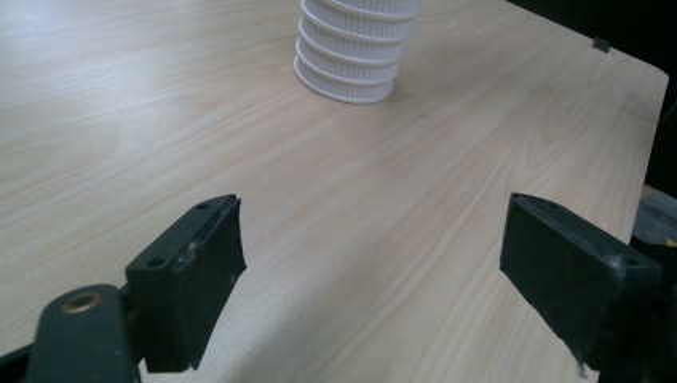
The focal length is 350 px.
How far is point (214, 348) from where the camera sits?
126 mm

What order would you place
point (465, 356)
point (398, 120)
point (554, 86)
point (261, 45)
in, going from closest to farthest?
point (465, 356), point (398, 120), point (261, 45), point (554, 86)

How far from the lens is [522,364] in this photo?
14.5 cm

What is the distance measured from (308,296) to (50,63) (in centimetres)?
21.7

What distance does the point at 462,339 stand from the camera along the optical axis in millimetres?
148

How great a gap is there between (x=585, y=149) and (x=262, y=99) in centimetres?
25.1

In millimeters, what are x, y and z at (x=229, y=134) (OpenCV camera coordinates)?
(-64, -33, 202)

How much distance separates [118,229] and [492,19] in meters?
0.476

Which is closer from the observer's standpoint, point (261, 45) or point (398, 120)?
point (398, 120)

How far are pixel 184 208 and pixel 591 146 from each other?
0.998 feet

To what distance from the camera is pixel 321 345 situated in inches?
5.29

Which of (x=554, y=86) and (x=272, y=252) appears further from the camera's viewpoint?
(x=554, y=86)

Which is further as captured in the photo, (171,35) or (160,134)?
(171,35)

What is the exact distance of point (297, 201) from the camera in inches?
7.04

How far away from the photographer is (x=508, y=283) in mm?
171

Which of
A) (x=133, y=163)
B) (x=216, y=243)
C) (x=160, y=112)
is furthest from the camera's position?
(x=160, y=112)

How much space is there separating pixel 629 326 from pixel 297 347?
0.342 feet

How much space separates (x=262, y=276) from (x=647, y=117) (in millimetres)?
401

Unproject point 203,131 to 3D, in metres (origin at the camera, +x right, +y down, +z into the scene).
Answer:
(-0.078, -0.035, 0.199)

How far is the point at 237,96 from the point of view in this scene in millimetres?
227

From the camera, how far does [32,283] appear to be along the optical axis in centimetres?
12.8

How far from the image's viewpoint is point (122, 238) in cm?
14.7

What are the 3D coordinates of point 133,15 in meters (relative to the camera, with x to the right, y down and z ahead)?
(-0.161, -0.139, 0.270)
